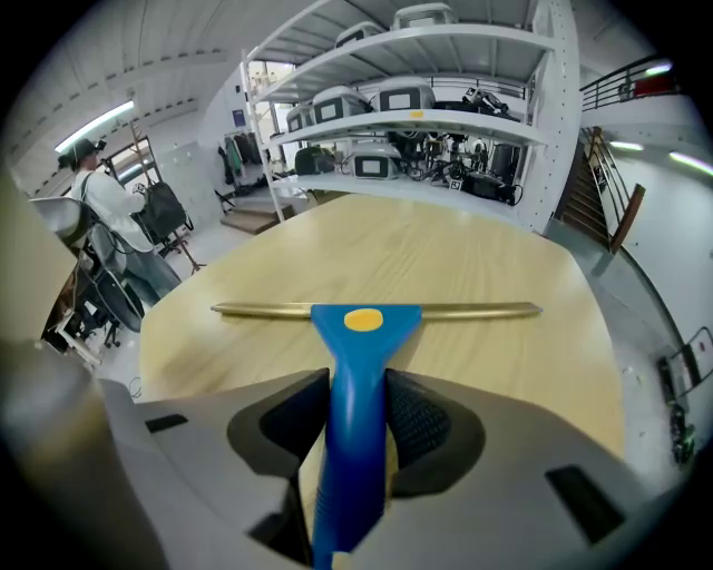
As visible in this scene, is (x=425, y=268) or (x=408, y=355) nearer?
(x=408, y=355)

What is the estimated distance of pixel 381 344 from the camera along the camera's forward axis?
0.337 feet

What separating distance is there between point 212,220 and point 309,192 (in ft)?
11.24

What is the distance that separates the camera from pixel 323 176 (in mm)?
1271

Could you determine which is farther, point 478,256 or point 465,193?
point 465,193

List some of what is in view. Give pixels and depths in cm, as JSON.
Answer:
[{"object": "blue handle", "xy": [359, 344], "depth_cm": 10.3}, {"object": "blade", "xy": [468, 312], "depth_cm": 13.0}]

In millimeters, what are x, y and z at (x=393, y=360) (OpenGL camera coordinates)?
(27, -51, -115)

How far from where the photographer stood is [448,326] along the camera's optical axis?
12.8 cm

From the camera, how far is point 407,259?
20.2 centimetres

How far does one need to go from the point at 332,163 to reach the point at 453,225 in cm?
161.3

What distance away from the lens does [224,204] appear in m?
3.21

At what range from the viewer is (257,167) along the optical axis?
340.6 centimetres

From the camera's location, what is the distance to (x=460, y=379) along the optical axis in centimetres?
9.7

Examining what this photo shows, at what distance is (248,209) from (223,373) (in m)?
3.39

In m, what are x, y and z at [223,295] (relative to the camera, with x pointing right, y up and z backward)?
(-0.171, -0.008, -0.184)

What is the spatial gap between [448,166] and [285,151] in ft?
18.49

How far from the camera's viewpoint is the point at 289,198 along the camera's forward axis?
2.33 meters

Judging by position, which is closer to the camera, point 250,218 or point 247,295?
point 247,295
